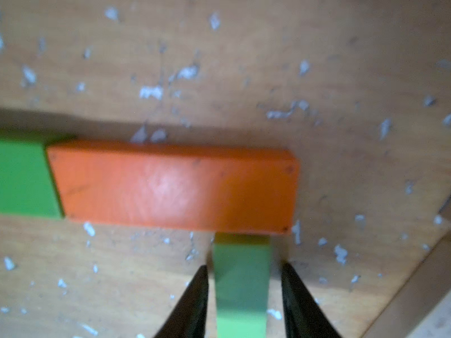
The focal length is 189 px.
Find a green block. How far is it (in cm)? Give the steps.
Location: (240, 292)
Endpoints: (215, 285), (269, 285)
Size in the image = 269 − 215 = 54 px
Real size ≈ 2.4 cm
Depth = focal length × real size ÷ size in the image = 189 × 2.4 ÷ 54 = 8.4 cm
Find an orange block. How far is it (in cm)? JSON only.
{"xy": [172, 188], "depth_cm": 7.0}
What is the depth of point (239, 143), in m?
0.077
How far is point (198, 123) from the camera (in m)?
0.075
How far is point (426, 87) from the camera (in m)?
0.067
